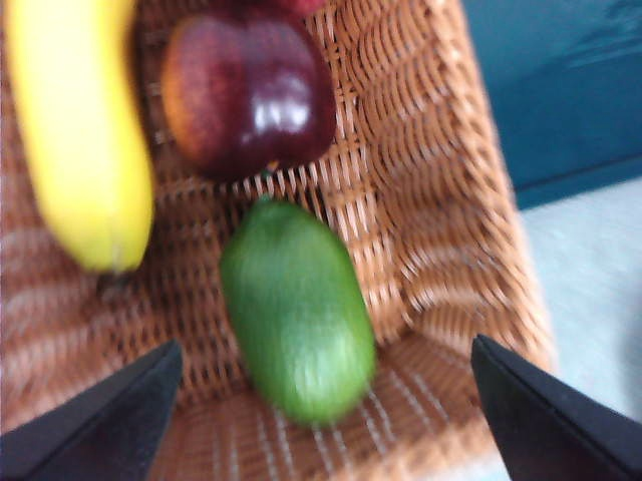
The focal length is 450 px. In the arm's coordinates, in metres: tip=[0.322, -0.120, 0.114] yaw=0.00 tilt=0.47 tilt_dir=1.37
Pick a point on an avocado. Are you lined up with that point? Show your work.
Avocado: pixel (298, 310)
Going straight down, the gripper lands at: (322, 337)
Error right in the picture ~ -0.008 m
Error up in the picture ~ 0.009 m
Picture right, in the arm's axes = (cos(yaw), sin(yaw)) = (cos(0.00), sin(0.00)) = (1.000, 0.000)
Picture up, in the arm's axes = (-sin(yaw), cos(yaw)) = (0.000, 1.000)
Move = error right * picture right + error up * picture up = -0.008 * (1.000, 0.000) + 0.009 * (0.000, 1.000) = (-0.008, 0.009) m
Target = tip + move = (0.322, -0.120) + (-0.008, 0.009) = (0.314, -0.111) m
Length of the move = sqrt((-0.008)**2 + 0.009**2) = 0.012 m
Lined up (within 0.02 m)? 0.012 < 0.02, so yes
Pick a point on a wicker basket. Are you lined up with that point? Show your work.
Wicker basket: pixel (421, 180)
Going straight down, the gripper lands at: (322, 337)
Error right in the picture ~ 0.044 m
Error up in the picture ~ 0.061 m
Picture right, in the arm's axes = (cos(yaw), sin(yaw)) = (cos(0.00), sin(0.00)) = (1.000, 0.000)
Picture up, in the arm's axes = (-sin(yaw), cos(yaw)) = (0.000, 1.000)
Move = error right * picture right + error up * picture up = 0.044 * (1.000, 0.000) + 0.061 * (0.000, 1.000) = (0.044, 0.061) m
Target = tip + move = (0.322, -0.120) + (0.044, 0.061) = (0.366, -0.059) m
Length of the move = sqrt(0.044**2 + 0.061**2) = 0.075 m
Lined up (within 0.02 m)? 0.075 >= 0.02, so no
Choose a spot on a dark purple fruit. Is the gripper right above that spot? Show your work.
Dark purple fruit: pixel (251, 95)
Going straight down, the gripper lands at: (322, 337)
Error right in the picture ~ -0.024 m
Error up in the picture ~ 0.082 m
Picture right, in the arm's axes = (cos(yaw), sin(yaw)) = (cos(0.00), sin(0.00)) = (1.000, 0.000)
Picture up, in the arm's axes = (-sin(yaw), cos(yaw)) = (0.000, 1.000)
Move = error right * picture right + error up * picture up = -0.024 * (1.000, 0.000) + 0.082 * (0.000, 1.000) = (-0.024, 0.082) m
Target = tip + move = (0.322, -0.120) + (-0.024, 0.082) = (0.298, -0.038) m
Length of the move = sqrt((-0.024)**2 + 0.082**2) = 0.085 m
Lined up (within 0.02 m)? 0.085 >= 0.02, so no
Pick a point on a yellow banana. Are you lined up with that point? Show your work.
Yellow banana: pixel (75, 130)
Going straight down, the gripper lands at: (322, 337)
Error right in the picture ~ -0.087 m
Error up in the picture ~ 0.073 m
Picture right, in the arm's axes = (cos(yaw), sin(yaw)) = (cos(0.00), sin(0.00)) = (1.000, 0.000)
Picture up, in the arm's axes = (-sin(yaw), cos(yaw)) = (0.000, 1.000)
Move = error right * picture right + error up * picture up = -0.087 * (1.000, 0.000) + 0.073 * (0.000, 1.000) = (-0.087, 0.073) m
Target = tip + move = (0.322, -0.120) + (-0.087, 0.073) = (0.235, -0.047) m
Length of the move = sqrt((-0.087)**2 + 0.073**2) = 0.114 m
Lined up (within 0.02 m)? 0.114 >= 0.02, so no
